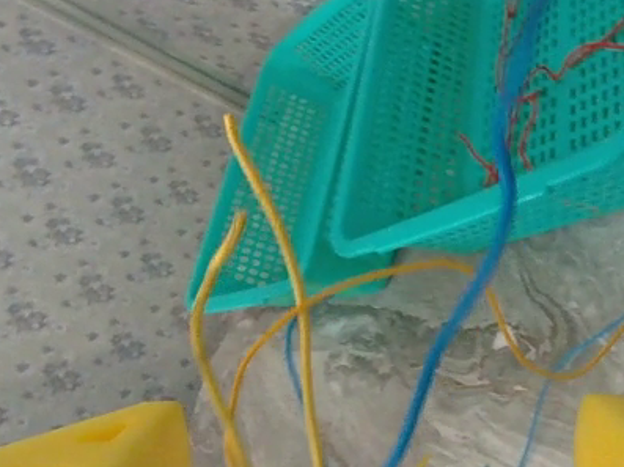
What's the camera depth reading for pixel 524,359, in cm? Answer in JSON. -> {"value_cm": 39.4}
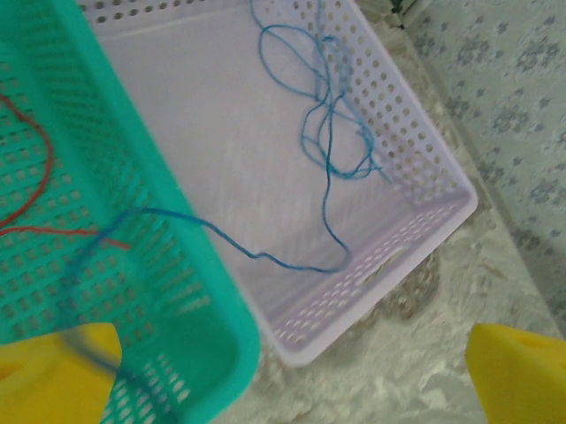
What's the camera depth reading for pixel 138,125, in cm? Answer in JSON. -> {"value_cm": 20.6}
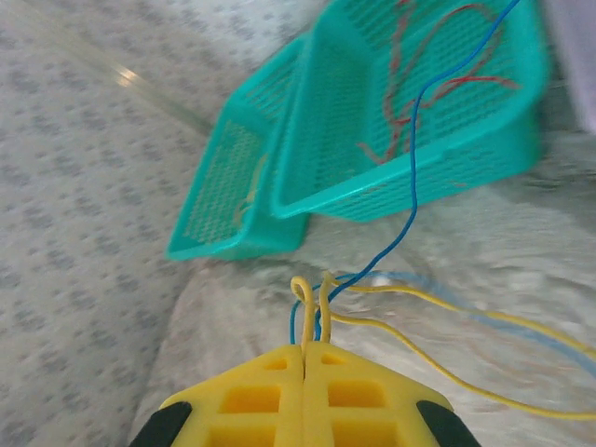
What's the camera depth reading for pixel 46,135, in cm? Answer in JSON. -> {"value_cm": 70.1}
